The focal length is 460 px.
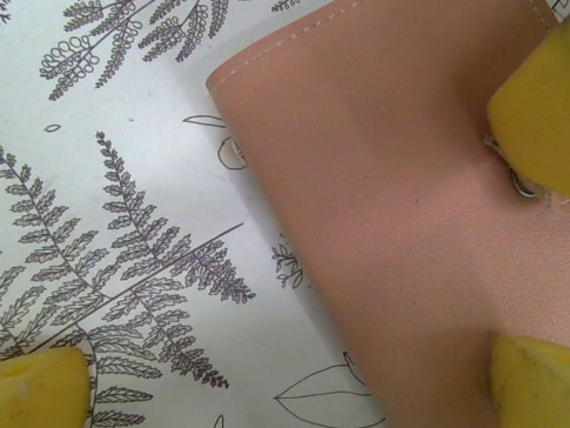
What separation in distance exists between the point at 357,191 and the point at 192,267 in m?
0.039

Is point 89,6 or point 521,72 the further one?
point 89,6

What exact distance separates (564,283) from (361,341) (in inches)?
1.77

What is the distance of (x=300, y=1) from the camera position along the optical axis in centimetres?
10.8

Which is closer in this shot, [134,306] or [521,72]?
[521,72]

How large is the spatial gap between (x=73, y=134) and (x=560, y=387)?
4.09 inches

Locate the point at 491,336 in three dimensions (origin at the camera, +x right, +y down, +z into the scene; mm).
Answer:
(43, 25, 96)

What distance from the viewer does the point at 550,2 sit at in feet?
0.376

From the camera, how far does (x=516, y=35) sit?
9.7cm

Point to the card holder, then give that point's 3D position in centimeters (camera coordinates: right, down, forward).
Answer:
(393, 173), at (2.2, -0.8, 9.4)

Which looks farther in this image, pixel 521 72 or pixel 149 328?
pixel 149 328

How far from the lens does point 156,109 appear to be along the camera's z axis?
0.335 ft

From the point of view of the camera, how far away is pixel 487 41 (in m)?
0.097

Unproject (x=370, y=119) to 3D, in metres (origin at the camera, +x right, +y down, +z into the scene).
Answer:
(0.018, -0.019, 0.094)

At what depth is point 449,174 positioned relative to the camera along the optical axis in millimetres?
95

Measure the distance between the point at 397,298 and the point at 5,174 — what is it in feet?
0.287

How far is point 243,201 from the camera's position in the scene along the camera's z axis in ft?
0.337

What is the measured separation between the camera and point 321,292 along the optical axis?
0.095m
